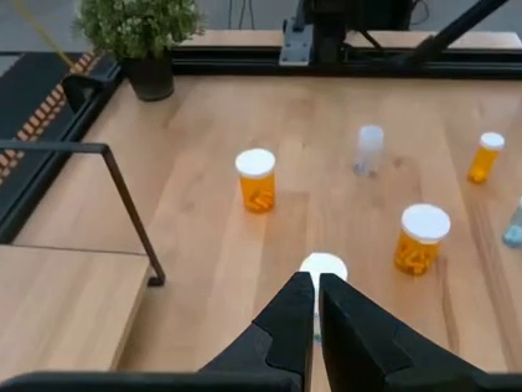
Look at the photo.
If a pan meant to centre the white bottle located at [370, 134] went the right way but far too far, which edge of the view would the white bottle located at [370, 134] drift toward, left or right? -> Left
If the image gets a direction arrow showing which way the gripper must move to reach the white bottle located at [370, 134], does it point left or right? -> Right
